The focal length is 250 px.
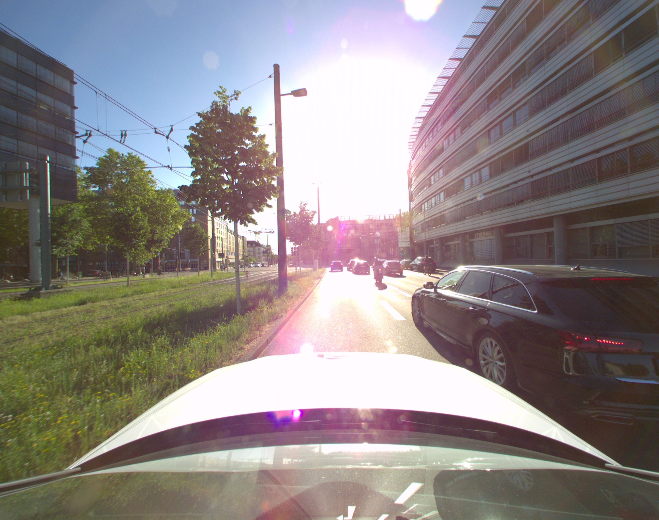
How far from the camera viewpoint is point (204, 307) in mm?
7939

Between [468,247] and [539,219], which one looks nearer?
[539,219]

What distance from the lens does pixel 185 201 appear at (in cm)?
589

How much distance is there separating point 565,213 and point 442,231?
53.9 ft

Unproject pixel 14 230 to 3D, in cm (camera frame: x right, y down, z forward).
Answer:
(-4795, -414, 3701)

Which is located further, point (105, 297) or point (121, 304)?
point (105, 297)

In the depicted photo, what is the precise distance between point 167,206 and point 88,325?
1626 inches

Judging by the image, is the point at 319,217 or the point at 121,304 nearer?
the point at 121,304

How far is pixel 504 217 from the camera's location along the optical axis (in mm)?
22517

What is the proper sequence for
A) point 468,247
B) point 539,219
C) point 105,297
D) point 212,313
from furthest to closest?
point 468,247, point 539,219, point 105,297, point 212,313

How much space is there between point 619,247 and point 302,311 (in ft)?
66.3

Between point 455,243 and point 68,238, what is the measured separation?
43733mm

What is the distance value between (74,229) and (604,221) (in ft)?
143

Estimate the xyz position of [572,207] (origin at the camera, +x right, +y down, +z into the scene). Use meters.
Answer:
(16.03, -3.40, 16.56)

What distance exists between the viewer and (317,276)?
1921 centimetres

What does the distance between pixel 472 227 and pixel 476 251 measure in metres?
3.08

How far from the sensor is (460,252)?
31.7 m

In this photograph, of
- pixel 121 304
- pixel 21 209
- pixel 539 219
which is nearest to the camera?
pixel 121 304

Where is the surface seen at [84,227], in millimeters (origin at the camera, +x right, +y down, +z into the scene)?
(-25754, -3207, 25401)

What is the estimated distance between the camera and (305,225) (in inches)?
670

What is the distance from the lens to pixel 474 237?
94.7 ft

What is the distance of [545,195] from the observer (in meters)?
18.7

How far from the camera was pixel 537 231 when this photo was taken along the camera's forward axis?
2048 centimetres
